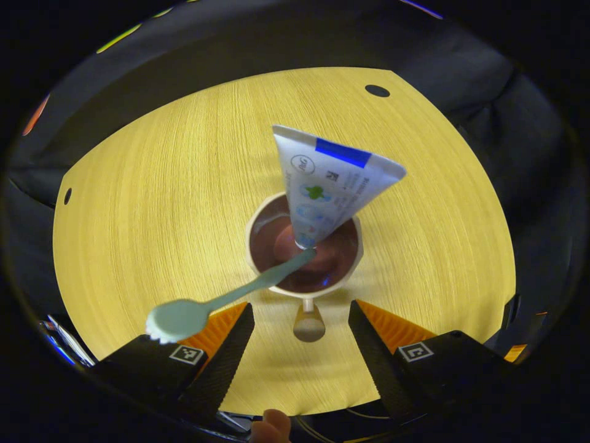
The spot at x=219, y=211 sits 249 mm from the camera.
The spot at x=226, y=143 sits 271 mm from the camera.
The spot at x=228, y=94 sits 280 mm from the camera.
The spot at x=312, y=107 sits 279 mm from the camera.
